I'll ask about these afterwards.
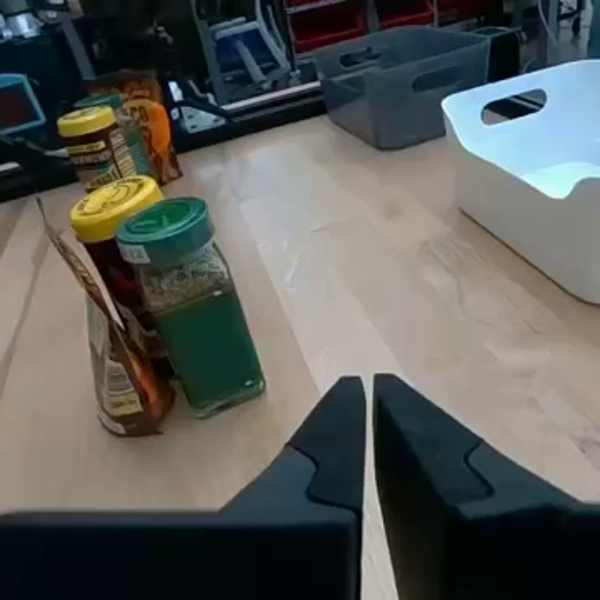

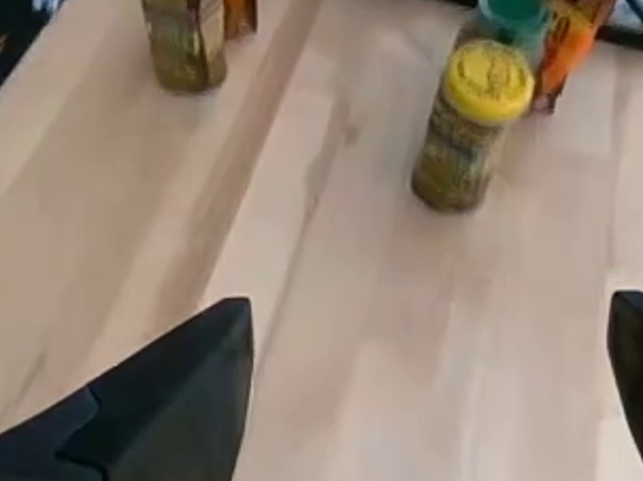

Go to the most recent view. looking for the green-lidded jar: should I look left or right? right
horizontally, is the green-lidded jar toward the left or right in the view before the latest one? left
